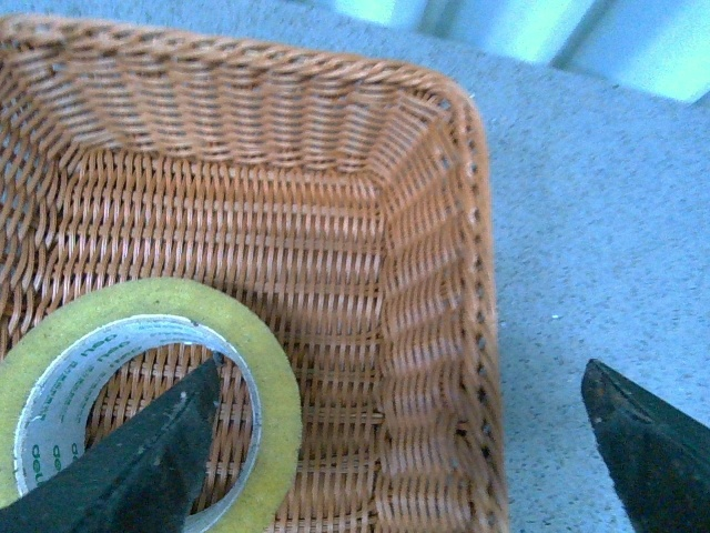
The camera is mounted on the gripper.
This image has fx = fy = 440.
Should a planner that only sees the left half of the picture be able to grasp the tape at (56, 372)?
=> Yes.
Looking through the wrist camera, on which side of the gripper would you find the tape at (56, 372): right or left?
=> Left.
